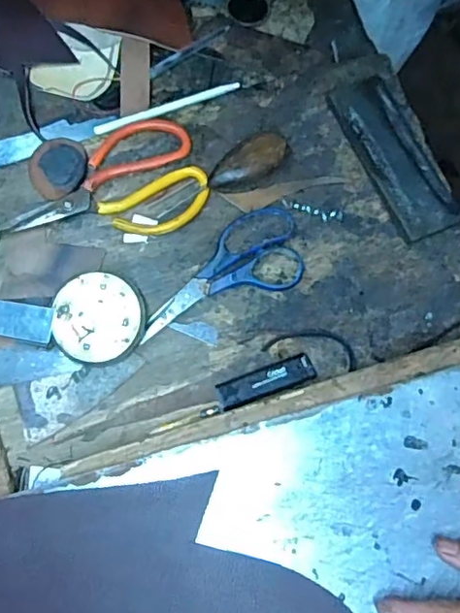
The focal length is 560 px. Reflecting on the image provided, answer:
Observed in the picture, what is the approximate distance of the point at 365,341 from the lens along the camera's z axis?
48.3cm

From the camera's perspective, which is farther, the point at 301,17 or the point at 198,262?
the point at 301,17

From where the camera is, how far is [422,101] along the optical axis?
5.081 ft

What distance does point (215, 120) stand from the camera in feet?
1.674

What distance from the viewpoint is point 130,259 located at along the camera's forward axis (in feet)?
1.579

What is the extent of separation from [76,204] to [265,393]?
227 millimetres

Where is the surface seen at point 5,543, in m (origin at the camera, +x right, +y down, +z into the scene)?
(-0.170, 0.177, 0.405)

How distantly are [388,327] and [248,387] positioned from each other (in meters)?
0.127

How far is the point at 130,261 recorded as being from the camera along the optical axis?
48.0 cm

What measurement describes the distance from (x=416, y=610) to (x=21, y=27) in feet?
1.926

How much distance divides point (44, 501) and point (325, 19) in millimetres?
508

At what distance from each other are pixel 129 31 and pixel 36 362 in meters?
0.328

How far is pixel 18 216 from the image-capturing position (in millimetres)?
470

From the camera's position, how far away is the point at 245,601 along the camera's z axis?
422 millimetres

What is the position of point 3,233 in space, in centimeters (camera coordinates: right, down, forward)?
(-20.1, -6.5, 47.2)

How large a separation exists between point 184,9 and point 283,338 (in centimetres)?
34.4

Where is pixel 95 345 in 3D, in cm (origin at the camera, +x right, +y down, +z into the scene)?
(-11.0, 3.1, 44.0)

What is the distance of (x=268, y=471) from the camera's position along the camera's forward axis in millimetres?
437

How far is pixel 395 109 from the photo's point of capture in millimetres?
522
